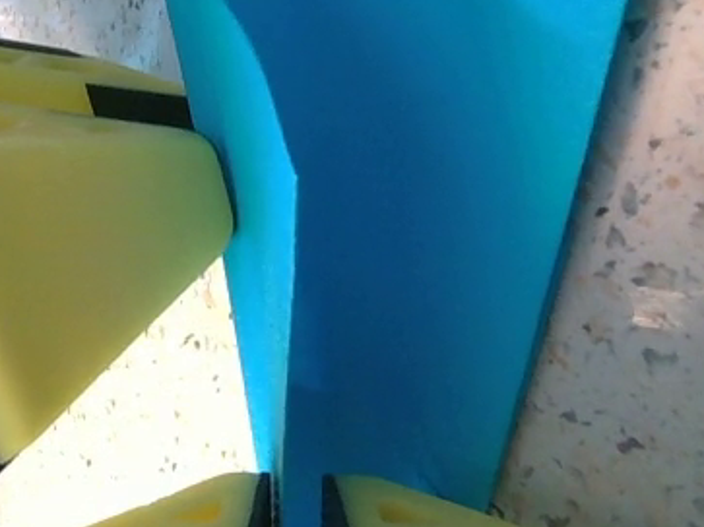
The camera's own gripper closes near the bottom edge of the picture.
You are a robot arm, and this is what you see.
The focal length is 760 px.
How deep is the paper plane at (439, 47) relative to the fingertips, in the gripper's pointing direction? Still 21mm.
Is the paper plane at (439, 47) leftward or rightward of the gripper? Right, I think.
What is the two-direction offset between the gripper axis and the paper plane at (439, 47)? It's 16mm to the right and 52mm up in the gripper's frame.
